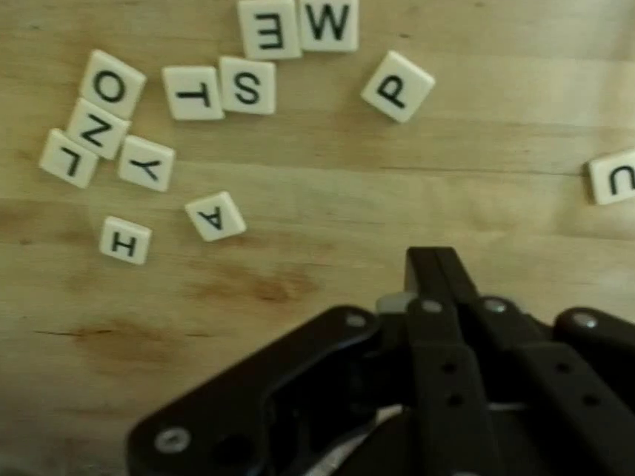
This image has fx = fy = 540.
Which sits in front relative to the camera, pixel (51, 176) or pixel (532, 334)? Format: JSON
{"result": "pixel (532, 334)"}
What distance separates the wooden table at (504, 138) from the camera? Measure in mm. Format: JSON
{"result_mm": 195}
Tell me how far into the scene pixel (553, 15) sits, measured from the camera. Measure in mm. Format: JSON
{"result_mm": 170}
